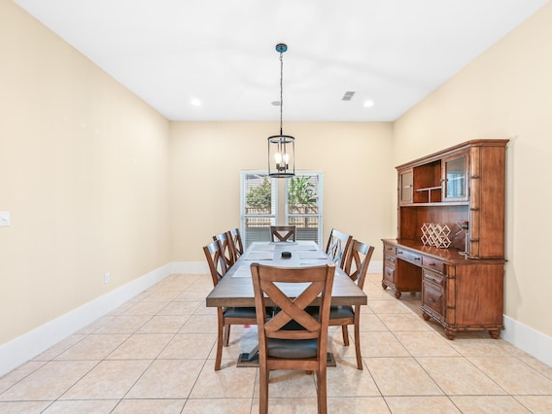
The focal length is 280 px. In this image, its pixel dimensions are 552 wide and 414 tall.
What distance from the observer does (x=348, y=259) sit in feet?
8.73

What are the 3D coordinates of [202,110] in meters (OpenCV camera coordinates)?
(-1.23, -1.63, 4.69)

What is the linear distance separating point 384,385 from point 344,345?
58 cm

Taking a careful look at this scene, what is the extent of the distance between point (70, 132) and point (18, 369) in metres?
2.17

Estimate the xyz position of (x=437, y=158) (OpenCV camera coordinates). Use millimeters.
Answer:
(1936, -576, 3218)

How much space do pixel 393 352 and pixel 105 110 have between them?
4173 mm

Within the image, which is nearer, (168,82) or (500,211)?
(500,211)

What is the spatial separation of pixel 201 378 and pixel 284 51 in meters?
3.09

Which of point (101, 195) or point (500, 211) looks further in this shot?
point (101, 195)

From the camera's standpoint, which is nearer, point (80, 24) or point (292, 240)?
point (80, 24)

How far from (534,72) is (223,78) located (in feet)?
10.5

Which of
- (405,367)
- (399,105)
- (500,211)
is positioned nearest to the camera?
(405,367)

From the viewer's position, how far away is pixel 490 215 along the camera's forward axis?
2596 mm

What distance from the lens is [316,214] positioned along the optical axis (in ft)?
17.0

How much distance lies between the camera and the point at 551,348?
7.07 feet

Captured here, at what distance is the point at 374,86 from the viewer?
3714 mm

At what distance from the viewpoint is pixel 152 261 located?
4.64m

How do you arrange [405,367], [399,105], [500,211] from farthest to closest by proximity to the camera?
[399,105], [500,211], [405,367]

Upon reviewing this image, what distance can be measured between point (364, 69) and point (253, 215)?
9.92 feet

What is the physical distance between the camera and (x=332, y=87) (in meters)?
3.78

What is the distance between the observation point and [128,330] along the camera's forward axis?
2975 mm

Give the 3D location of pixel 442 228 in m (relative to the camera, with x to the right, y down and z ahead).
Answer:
(2.09, 0.27, 3.37)

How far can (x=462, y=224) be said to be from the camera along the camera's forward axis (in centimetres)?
313
